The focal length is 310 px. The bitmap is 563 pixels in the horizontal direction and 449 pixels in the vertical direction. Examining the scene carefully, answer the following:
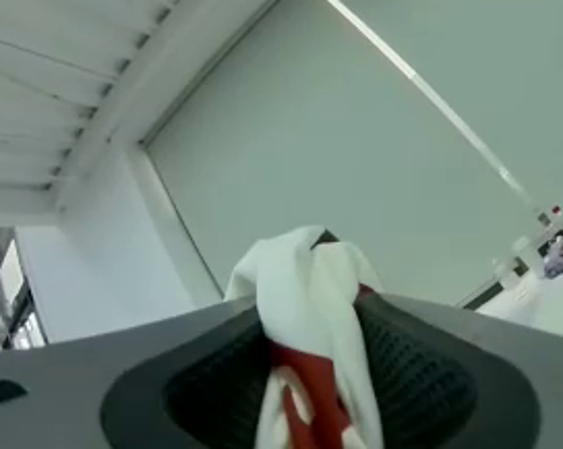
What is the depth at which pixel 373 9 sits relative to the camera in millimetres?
1497

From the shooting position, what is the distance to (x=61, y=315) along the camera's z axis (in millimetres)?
3057

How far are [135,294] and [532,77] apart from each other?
9.525ft

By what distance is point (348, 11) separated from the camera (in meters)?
1.569

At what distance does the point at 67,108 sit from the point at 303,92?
1.885 m

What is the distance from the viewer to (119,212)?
2.364m

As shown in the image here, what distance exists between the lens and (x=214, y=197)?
7.138 ft

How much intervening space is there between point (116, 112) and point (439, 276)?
2.444 meters

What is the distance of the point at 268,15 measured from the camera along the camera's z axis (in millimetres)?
1840

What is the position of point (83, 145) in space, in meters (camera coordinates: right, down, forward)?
(-1.709, -0.586, 2.444)

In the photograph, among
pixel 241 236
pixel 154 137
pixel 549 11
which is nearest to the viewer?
pixel 549 11

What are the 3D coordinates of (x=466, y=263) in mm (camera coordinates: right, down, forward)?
(921, 238, 1459)

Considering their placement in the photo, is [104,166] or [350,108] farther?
[104,166]

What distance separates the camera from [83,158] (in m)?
2.439

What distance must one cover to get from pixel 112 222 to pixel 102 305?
747 millimetres

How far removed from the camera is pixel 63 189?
2.663 metres

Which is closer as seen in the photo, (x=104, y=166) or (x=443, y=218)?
(x=443, y=218)

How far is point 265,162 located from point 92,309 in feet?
6.921

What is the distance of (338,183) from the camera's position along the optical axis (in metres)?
1.732

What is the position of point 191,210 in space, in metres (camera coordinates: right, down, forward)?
(-0.655, -0.091, 2.292)

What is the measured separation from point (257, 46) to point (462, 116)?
1.410 meters

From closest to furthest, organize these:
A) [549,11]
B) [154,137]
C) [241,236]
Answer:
[549,11]
[241,236]
[154,137]

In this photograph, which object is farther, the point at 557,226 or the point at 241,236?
the point at 241,236
